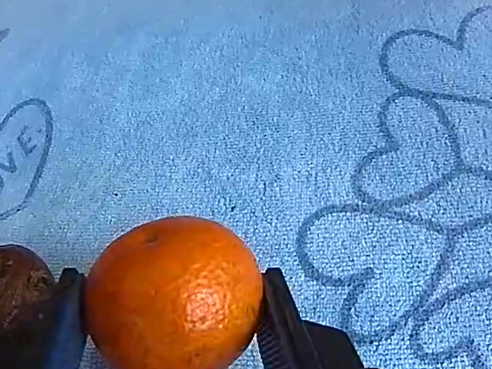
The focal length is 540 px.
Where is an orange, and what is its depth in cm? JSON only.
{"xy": [174, 298], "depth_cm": 10.0}
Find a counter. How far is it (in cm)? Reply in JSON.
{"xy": [261, 68], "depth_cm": 24.0}
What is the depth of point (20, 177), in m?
0.24
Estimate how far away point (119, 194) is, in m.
0.22
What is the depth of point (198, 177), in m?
0.21
